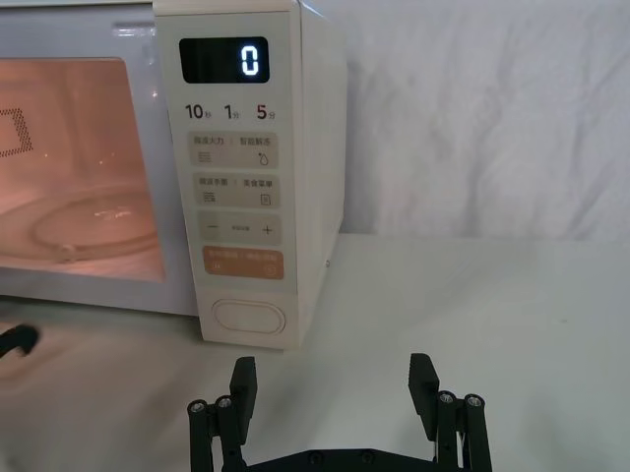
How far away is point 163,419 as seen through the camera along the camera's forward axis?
25.8cm

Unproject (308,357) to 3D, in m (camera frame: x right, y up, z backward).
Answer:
(-0.004, -0.097, -0.314)

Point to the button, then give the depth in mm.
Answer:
(251, 316), 293 mm

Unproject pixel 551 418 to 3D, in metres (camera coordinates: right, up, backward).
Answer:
(0.161, -0.122, -0.259)

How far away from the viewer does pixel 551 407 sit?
0.268 metres

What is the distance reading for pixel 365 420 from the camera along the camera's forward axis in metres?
0.259

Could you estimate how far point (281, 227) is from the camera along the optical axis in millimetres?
258

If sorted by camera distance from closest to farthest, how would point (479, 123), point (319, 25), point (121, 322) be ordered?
1. point (319, 25)
2. point (121, 322)
3. point (479, 123)

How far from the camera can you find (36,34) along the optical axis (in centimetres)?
23.2

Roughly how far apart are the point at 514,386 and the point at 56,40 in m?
0.385

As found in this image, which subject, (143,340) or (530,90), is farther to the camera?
(530,90)

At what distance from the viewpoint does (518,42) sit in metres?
0.495

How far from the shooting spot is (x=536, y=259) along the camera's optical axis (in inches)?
18.43

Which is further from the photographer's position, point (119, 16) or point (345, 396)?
point (345, 396)

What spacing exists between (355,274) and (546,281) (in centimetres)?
20.8

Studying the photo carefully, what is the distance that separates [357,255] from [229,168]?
0.865 feet

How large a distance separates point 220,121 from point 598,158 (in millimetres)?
541

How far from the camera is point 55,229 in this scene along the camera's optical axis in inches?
16.62
